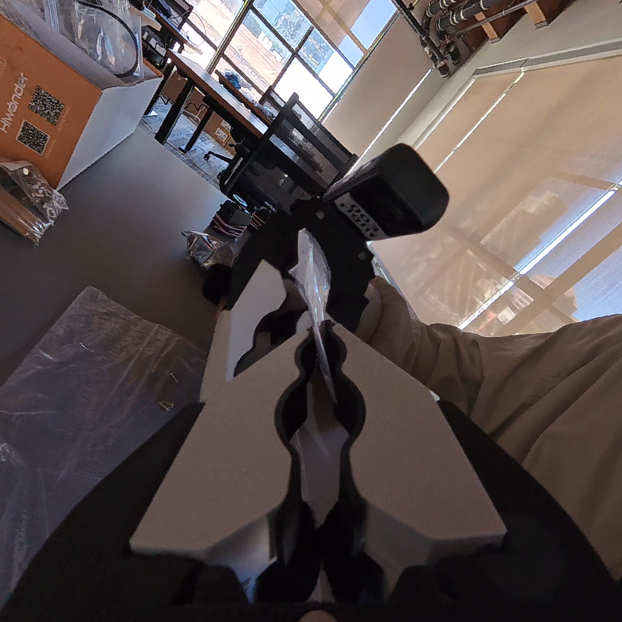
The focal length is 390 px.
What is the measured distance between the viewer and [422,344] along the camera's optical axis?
40.1 centimetres

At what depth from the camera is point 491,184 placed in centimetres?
334.7

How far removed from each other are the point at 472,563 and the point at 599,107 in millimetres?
3580

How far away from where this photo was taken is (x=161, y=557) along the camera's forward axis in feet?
0.192

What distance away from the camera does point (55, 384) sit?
7.61 inches

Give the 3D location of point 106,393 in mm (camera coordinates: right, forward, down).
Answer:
(-108, 209, 46)

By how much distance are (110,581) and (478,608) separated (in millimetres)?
54

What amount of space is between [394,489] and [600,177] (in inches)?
116.81

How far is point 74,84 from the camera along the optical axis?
0.296m

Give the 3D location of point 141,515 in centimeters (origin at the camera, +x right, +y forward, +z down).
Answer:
(-3.0, 6.5, 3.6)

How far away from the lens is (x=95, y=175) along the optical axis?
1.350ft

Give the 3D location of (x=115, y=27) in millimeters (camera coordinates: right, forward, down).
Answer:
(-201, 464, -287)

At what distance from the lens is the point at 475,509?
0.064 meters

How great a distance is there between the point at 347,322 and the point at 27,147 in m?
0.260

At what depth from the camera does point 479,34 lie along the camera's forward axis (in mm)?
5441

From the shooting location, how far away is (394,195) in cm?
21.0
